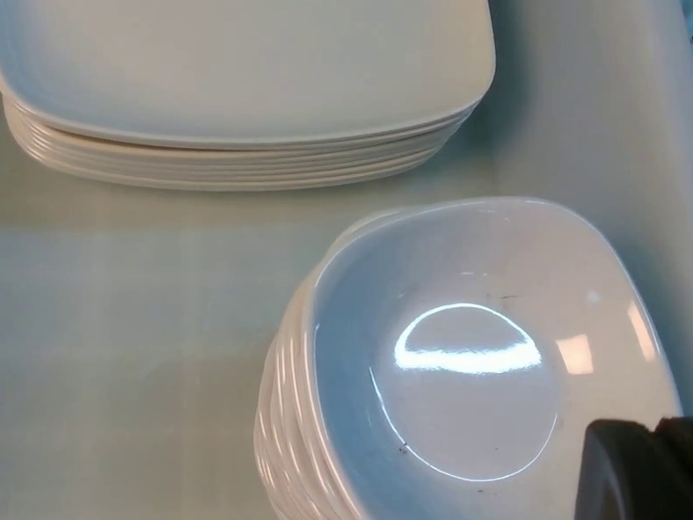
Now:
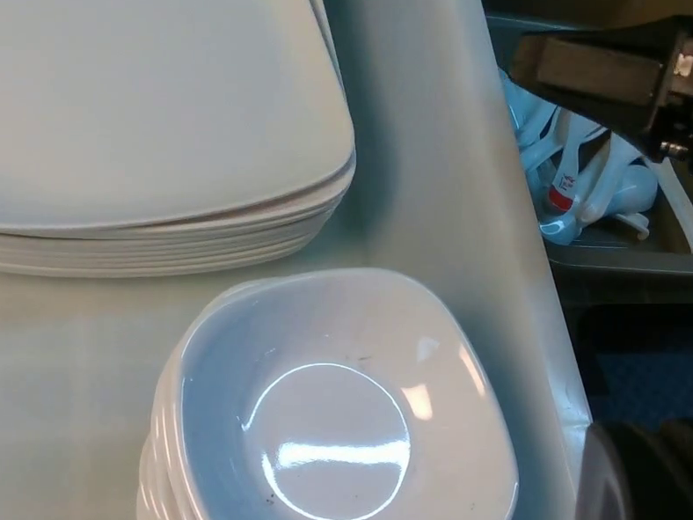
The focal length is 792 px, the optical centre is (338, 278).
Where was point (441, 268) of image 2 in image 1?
[586, 192]
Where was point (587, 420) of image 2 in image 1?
out of view
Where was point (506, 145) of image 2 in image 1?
[681, 51]
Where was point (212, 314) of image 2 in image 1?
[346, 246]
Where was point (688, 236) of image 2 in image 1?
out of view
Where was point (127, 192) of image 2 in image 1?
[243, 98]
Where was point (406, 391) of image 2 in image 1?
[560, 343]
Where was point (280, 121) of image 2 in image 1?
[410, 18]
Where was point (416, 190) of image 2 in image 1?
[559, 100]
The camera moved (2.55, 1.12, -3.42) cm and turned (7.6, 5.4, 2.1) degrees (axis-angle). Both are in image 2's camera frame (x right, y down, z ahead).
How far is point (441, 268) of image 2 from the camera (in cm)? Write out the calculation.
Same point in image 1: (586, 192)
Lens distortion: small
Corrected for the turn = (586, 192) rotated by (-7.6, -5.4, -2.1) degrees = (504, 291)
Parallax in x = 504 - 441 = 63 px
Pixels from centre = 504 - 338 = 166 px
Depth = (focal length * move right - pixels from centre * move ahead) / parallax = (792 * 2.55 - 166 * (-3.42)) / 63 = (2019.6 - (-567.72)) / 63 = 2587.32 / 63 = 41.1 cm
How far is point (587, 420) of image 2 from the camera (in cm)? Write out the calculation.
Same point in image 1: out of view, so can't triangulate
Depth: about 33.7 cm
